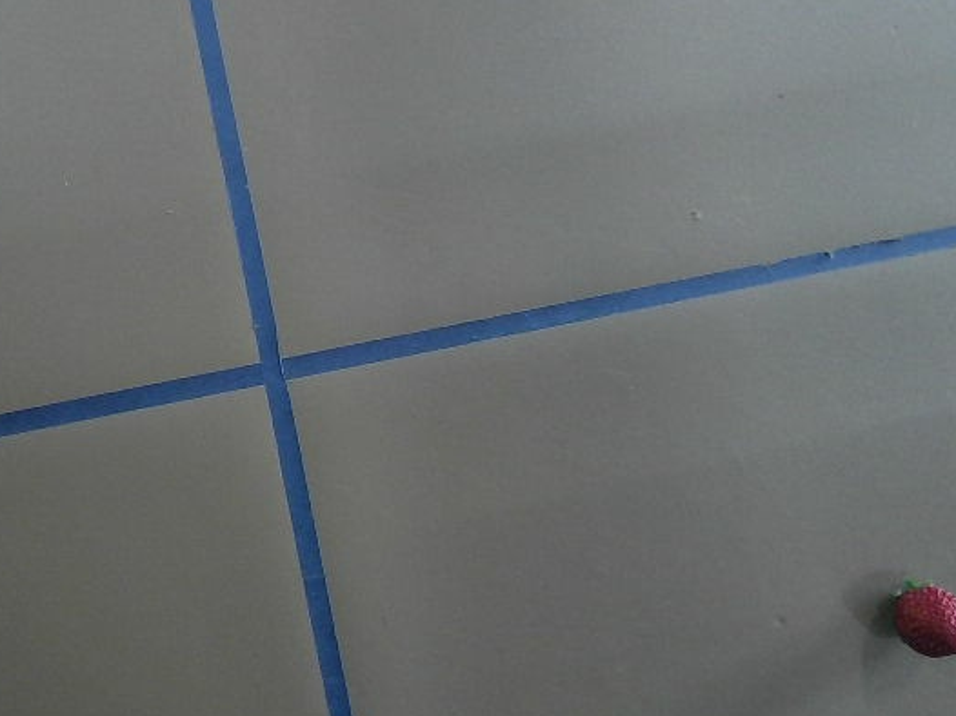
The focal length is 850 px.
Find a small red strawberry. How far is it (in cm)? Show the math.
Pixel: (927, 607)
Edges: (928, 584), (928, 655)
Apparent span = 655 - 584 = 71 px
Real span ≈ 3.0 cm
Distance from the camera = focal length × real span / apparent span = 850 × 3.0 / 71 = 35.9 cm
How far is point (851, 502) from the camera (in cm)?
39.3
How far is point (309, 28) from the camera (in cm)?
38.5
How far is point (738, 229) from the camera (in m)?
0.40
